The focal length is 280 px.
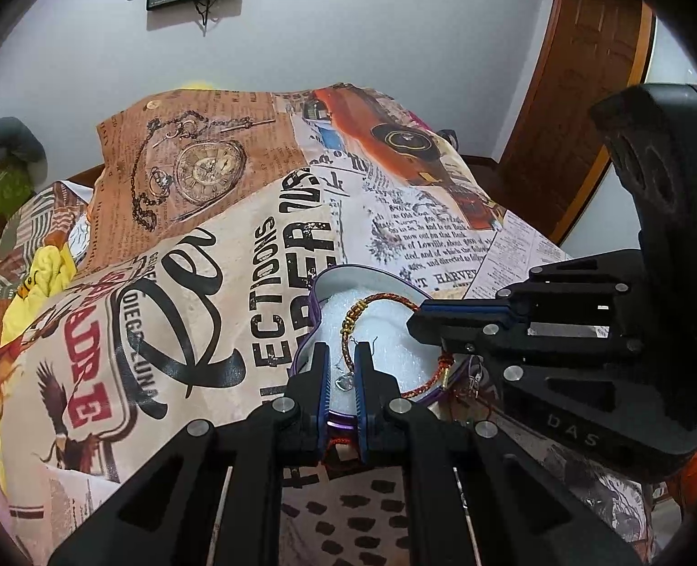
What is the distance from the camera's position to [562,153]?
4.237ft

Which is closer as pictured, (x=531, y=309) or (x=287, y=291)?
(x=531, y=309)

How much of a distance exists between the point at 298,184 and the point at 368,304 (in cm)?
19.8

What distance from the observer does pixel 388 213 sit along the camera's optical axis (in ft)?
0.876

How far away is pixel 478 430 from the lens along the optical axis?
0.065m

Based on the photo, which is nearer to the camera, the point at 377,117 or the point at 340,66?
the point at 377,117

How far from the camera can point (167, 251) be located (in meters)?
0.208

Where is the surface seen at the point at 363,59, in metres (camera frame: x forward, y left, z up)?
(1.063, -0.079, 1.116)

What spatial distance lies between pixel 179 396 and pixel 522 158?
7.411 feet

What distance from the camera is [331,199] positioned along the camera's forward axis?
265 millimetres

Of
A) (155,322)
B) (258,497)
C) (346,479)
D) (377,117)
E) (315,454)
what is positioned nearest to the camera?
(258,497)

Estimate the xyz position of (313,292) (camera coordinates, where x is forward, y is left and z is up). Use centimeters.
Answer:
(15.7, 1.9, -0.6)

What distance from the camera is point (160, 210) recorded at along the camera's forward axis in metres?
0.349

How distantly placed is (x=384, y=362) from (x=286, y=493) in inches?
3.41

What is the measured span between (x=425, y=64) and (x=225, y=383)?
170.7 centimetres

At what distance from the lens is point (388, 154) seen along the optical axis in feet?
1.757

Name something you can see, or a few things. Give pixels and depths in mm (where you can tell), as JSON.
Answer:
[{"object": "bedspread", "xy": [235, 270], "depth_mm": 217}, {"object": "braided red-and-gold cord bracelet", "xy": [380, 301]}, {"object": "heart-shaped tin", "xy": [343, 279], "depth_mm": 174}, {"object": "small silver charm", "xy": [343, 382], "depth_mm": 129}]

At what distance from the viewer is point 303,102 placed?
603mm
